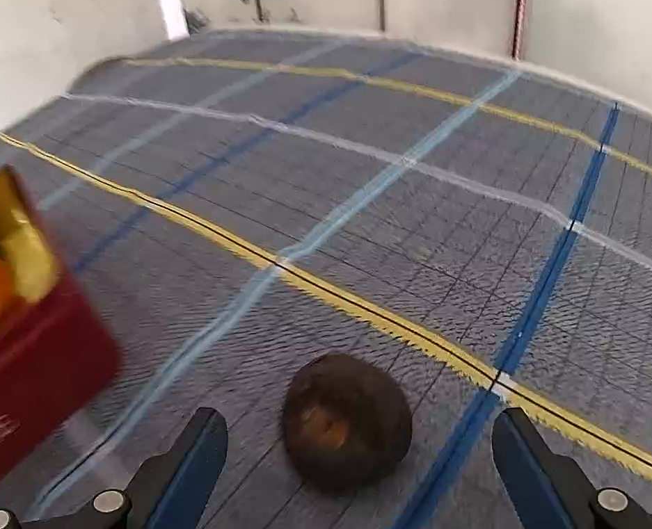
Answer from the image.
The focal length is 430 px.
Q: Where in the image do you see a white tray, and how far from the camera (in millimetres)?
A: There isn't a white tray in this view.
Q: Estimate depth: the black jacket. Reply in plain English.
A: The camera can't see the black jacket from here.
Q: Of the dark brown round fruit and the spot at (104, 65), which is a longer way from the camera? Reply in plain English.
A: Of the two, the dark brown round fruit and the spot at (104, 65), the farther is the spot at (104, 65).
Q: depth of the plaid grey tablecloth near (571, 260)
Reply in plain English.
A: The distance from the camera to the plaid grey tablecloth near (571, 260) comes out to 175 millimeters.
